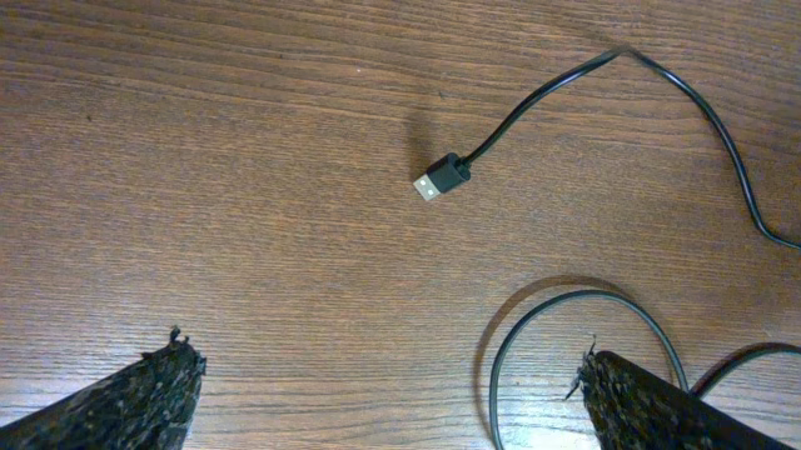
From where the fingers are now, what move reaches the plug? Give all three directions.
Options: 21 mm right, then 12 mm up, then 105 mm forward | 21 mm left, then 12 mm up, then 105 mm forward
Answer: 21 mm right, then 12 mm up, then 105 mm forward
